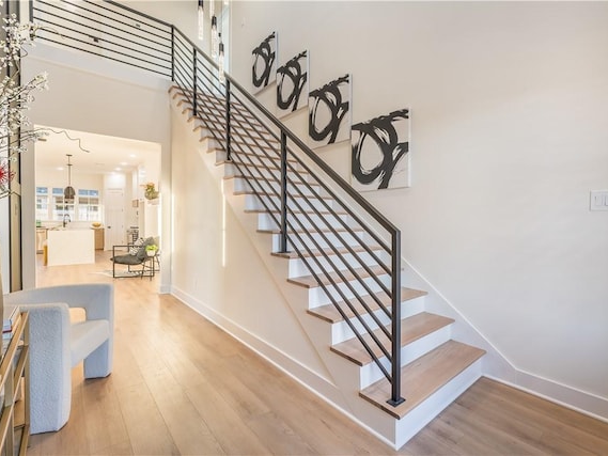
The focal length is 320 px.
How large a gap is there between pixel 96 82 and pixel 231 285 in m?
3.31

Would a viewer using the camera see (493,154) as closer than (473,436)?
No

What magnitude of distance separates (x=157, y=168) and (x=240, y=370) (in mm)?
6310

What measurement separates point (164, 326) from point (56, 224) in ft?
33.1

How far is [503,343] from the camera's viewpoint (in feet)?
7.47

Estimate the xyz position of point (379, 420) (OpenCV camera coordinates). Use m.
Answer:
(0.40, 1.03, 1.69)

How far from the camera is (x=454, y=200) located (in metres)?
2.52

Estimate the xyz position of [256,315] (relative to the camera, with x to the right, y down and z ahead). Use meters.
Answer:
(-0.41, 0.76, 2.73)

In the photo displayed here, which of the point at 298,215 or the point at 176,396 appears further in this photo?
the point at 298,215

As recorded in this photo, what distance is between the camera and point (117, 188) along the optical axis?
10727 millimetres

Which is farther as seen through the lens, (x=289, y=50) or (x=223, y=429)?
(x=289, y=50)

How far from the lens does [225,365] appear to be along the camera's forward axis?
246 cm

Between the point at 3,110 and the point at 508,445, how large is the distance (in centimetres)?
264

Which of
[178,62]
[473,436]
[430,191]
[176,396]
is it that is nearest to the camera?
[473,436]

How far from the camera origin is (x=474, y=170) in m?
2.40

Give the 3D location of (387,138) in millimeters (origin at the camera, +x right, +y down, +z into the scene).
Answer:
(767, -830, 2927)

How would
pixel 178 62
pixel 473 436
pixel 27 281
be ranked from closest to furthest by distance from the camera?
pixel 473 436 < pixel 27 281 < pixel 178 62

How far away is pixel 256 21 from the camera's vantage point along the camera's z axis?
4923 mm

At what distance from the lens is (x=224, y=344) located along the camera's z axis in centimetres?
286

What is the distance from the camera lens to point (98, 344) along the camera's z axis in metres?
2.09

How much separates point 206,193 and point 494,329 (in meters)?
3.06

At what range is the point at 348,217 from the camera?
3438mm

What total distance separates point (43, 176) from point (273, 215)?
11308mm
